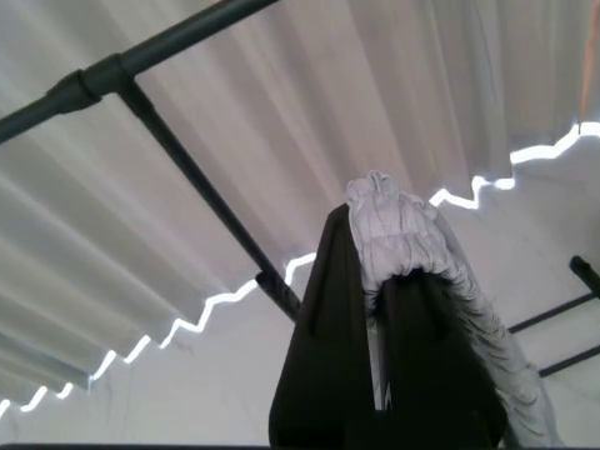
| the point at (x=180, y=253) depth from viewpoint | 60.0 in |
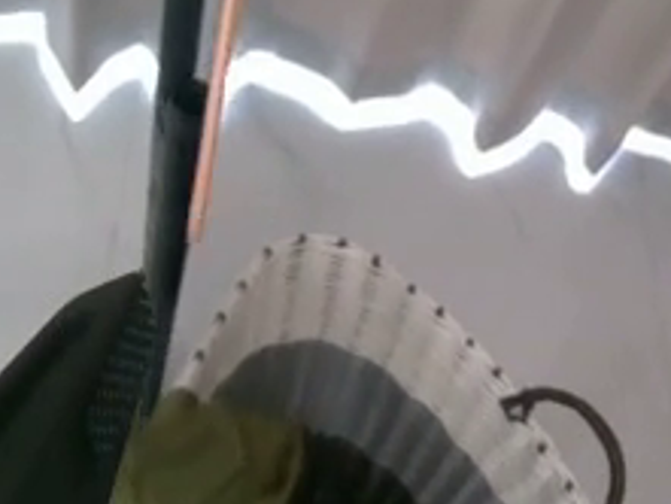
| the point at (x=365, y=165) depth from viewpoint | 57.9 in |
